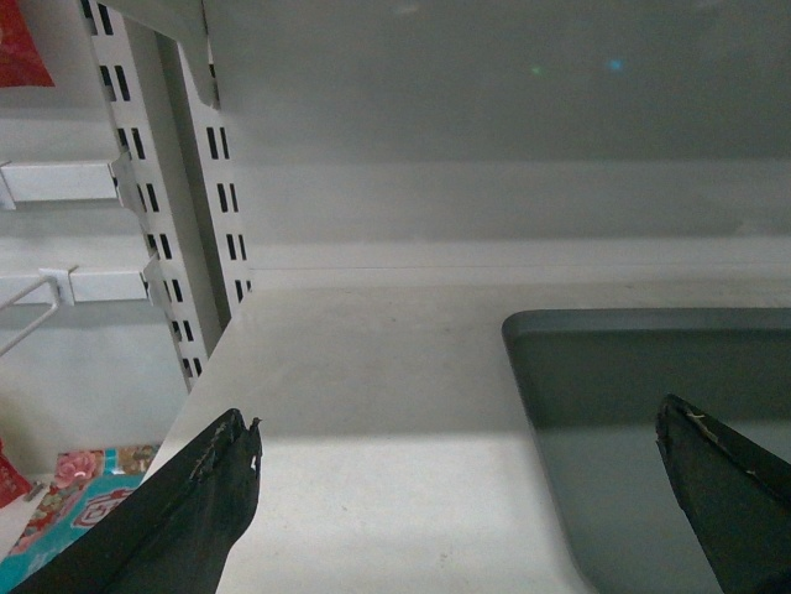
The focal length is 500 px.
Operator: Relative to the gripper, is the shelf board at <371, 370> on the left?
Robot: yep
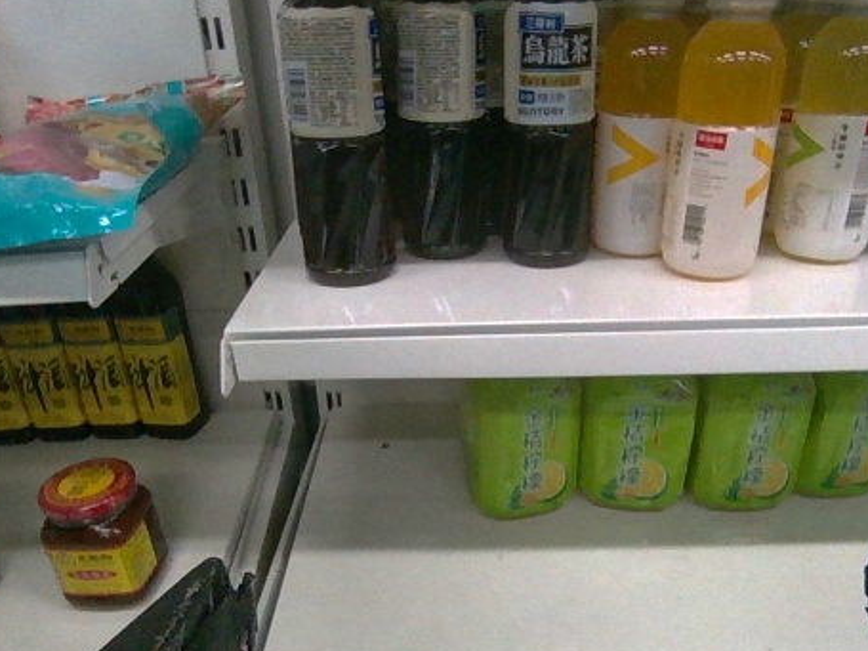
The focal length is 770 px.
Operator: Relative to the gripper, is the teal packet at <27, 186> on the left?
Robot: yep
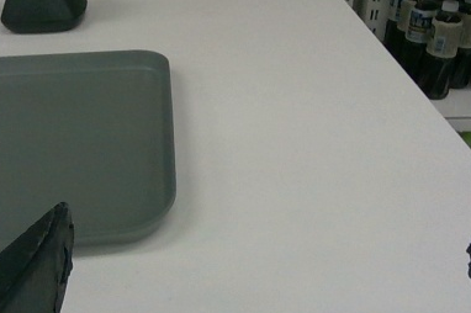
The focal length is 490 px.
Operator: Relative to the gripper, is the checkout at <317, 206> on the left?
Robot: nope
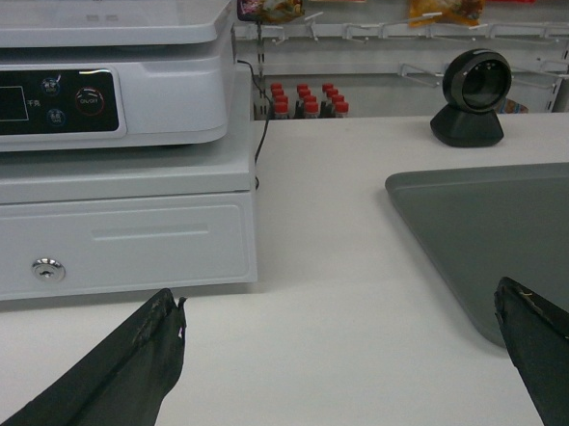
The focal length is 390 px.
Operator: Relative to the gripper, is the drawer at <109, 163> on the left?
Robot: yep
